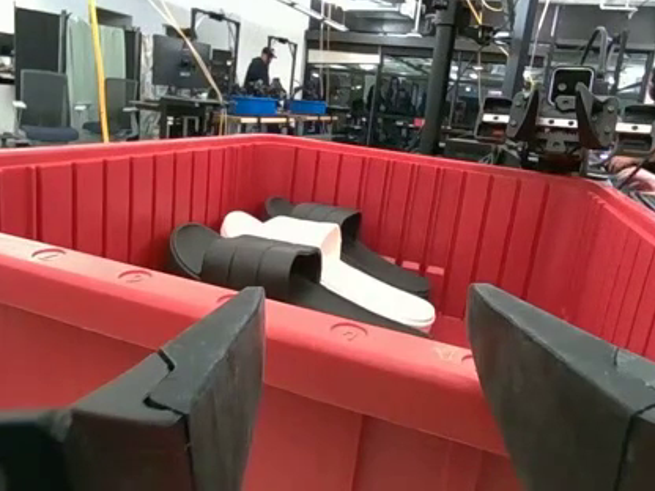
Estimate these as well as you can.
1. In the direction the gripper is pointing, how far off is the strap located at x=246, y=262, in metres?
0.275 metres.
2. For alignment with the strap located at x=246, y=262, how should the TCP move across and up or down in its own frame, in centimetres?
Left: 6.9 centimetres / down: 12.1 centimetres.
